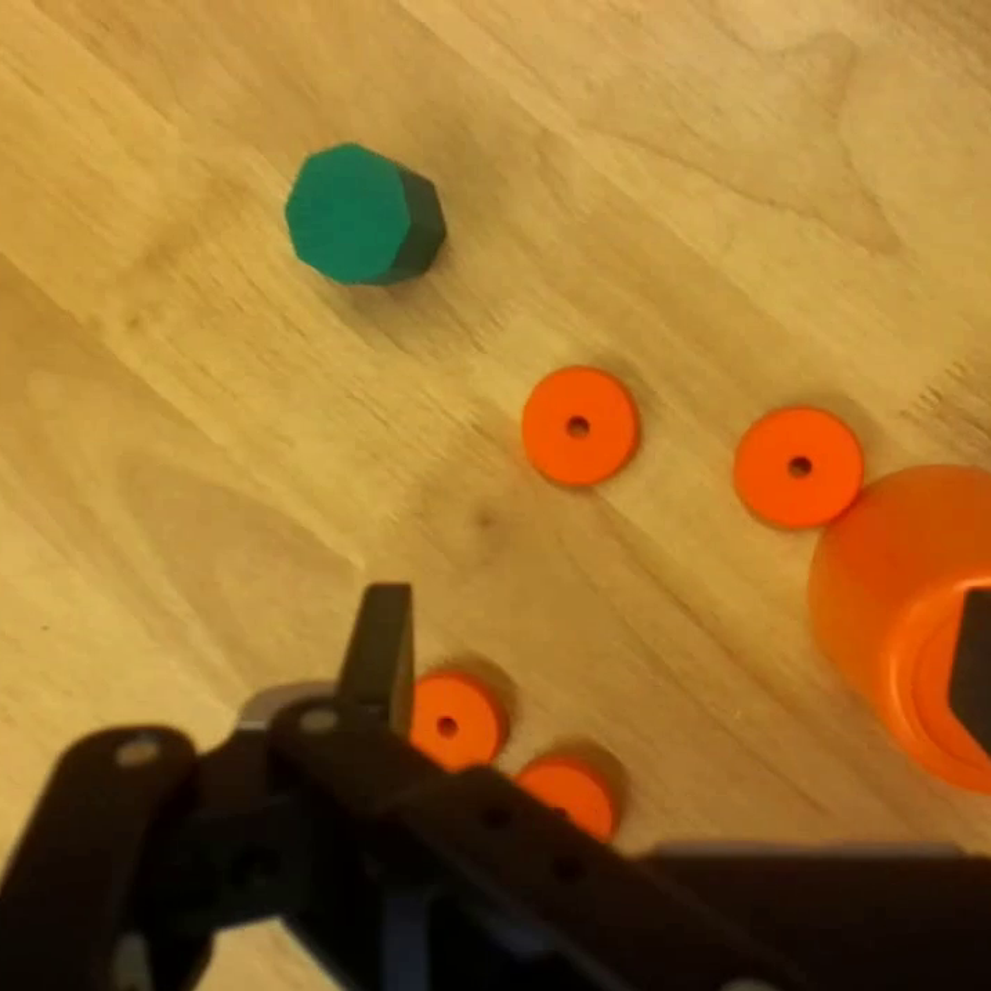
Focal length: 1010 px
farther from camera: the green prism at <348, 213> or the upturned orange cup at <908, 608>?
the green prism
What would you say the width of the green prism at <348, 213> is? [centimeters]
approx. 4.8 centimeters
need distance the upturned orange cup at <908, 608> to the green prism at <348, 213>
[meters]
approx. 0.184 meters
